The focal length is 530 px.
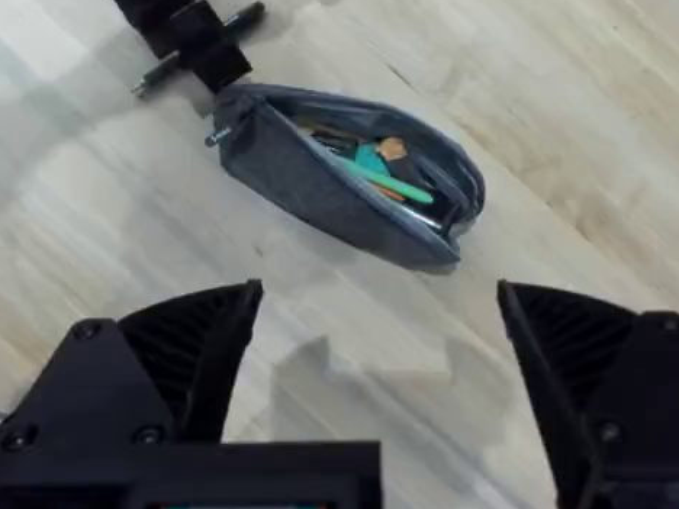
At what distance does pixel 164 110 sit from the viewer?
491 mm

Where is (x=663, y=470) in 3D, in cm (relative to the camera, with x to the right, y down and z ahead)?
(6.1, 4.1, 9.7)

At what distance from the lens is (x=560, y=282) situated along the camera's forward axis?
47.8cm

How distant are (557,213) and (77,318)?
435mm

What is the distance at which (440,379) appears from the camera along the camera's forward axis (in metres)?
0.46

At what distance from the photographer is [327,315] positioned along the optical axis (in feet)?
1.53

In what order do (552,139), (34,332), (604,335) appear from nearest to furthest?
(604,335) < (34,332) < (552,139)

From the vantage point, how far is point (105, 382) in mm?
128

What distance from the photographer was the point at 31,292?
0.46 metres

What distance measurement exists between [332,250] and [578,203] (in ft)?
0.78

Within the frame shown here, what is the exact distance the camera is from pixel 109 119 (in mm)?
488

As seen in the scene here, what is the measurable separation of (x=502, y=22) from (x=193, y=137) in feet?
1.05

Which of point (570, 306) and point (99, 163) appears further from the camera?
point (99, 163)

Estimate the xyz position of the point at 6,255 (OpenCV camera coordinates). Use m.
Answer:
(-0.281, 0.001, 0.467)

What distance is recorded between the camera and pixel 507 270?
1.569ft

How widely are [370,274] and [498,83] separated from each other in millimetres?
226

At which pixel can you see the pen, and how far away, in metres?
(153, 80), 0.492 metres
